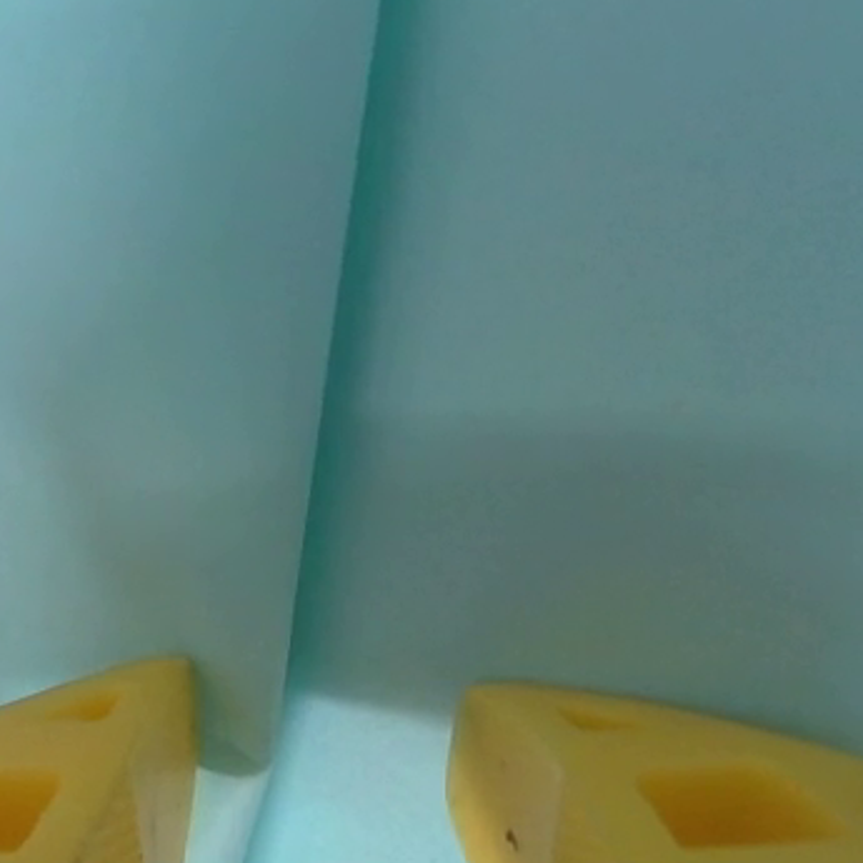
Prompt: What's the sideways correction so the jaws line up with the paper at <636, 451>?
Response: 2.0 centimetres right

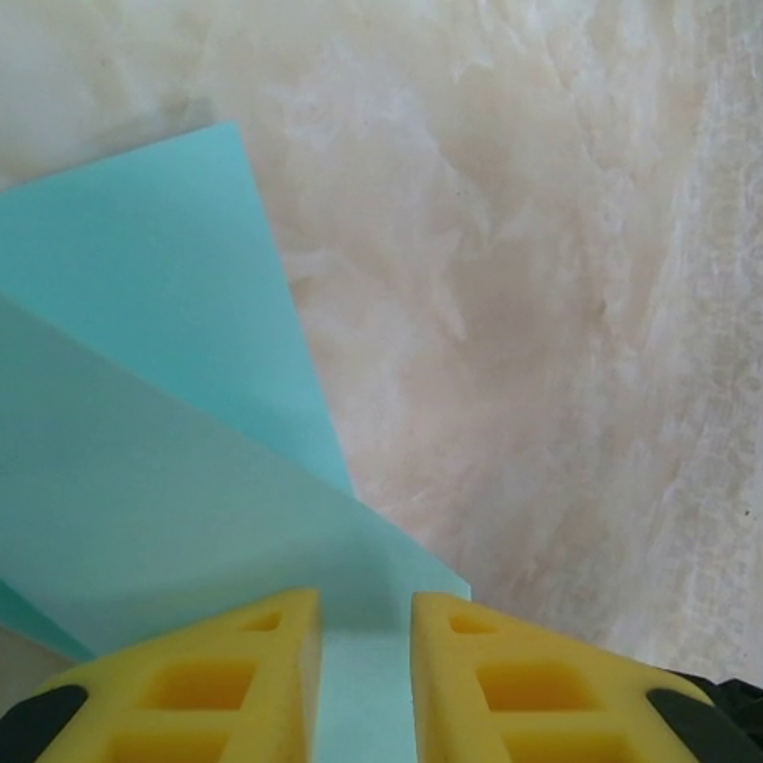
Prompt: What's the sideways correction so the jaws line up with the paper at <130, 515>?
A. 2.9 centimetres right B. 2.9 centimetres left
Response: B

